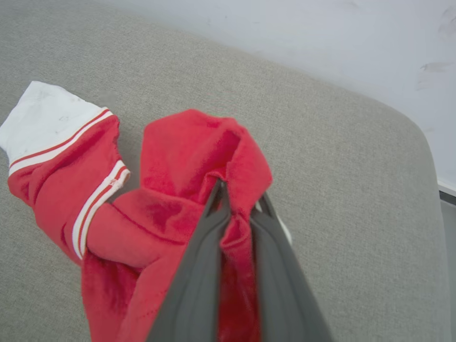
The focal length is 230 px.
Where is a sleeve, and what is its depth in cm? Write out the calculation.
Pixel: (56, 136)
Edge pixels: (32, 209), (91, 103)
Apparent size = √((91 − 32)² + (209 − 103)²) = 121 px
Real size ≈ 12.0 cm
Depth = focal length × real size / apparent size = 230 × 12.0 / 121 = 22.8 cm
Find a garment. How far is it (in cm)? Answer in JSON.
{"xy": [117, 239], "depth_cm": 15.6}
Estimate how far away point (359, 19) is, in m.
0.432
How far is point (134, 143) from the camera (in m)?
0.264
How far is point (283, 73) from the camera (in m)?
0.388
